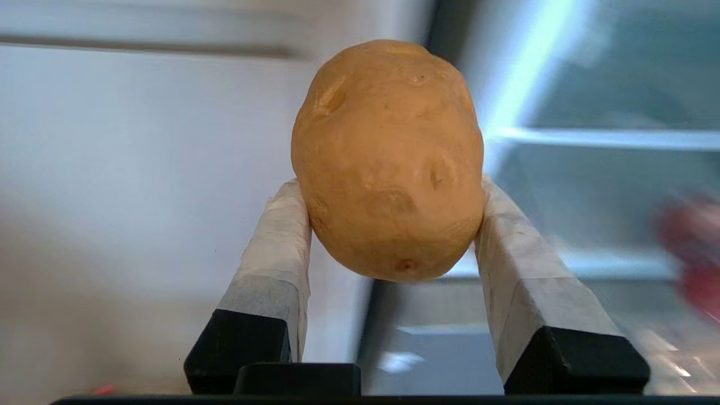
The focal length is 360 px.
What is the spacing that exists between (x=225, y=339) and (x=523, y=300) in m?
0.062

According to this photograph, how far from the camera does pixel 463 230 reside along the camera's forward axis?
10.1 cm

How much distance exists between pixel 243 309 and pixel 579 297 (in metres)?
0.071

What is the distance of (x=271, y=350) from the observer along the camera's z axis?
2.55 inches

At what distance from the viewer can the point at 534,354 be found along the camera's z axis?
0.072 m

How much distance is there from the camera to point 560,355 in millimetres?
64

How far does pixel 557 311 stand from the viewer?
73 millimetres

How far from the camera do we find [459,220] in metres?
0.099

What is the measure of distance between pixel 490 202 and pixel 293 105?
19.6 cm

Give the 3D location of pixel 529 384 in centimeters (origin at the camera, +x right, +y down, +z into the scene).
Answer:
(3.4, 3.7, 7.3)

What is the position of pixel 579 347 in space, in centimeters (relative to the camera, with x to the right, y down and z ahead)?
(4.0, 2.7, 6.6)

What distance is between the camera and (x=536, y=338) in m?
0.072

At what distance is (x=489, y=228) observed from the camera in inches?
4.12

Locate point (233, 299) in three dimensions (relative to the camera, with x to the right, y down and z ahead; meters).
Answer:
(-0.027, 0.020, 0.075)

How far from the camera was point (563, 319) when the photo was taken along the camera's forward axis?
7.1cm
